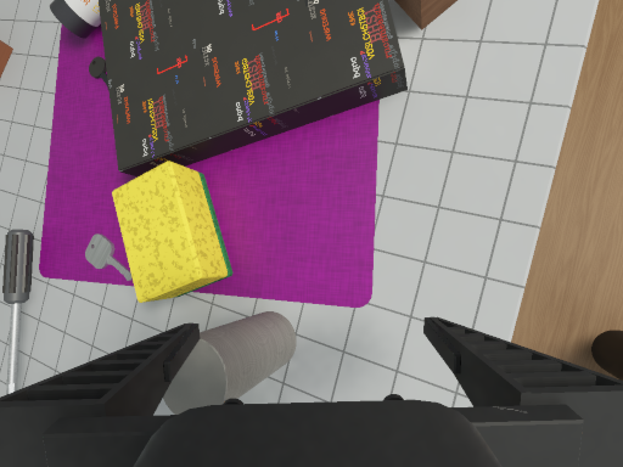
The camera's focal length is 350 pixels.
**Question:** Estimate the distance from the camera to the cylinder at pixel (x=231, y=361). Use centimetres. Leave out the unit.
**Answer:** 16.6

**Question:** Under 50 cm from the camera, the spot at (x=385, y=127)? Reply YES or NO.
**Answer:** YES

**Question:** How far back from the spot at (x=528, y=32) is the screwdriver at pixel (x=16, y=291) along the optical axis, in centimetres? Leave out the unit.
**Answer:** 10.8

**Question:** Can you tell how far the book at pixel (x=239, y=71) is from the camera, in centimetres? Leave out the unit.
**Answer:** 23.8

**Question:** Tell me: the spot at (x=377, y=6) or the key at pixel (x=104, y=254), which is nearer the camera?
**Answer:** spot at (x=377, y=6)

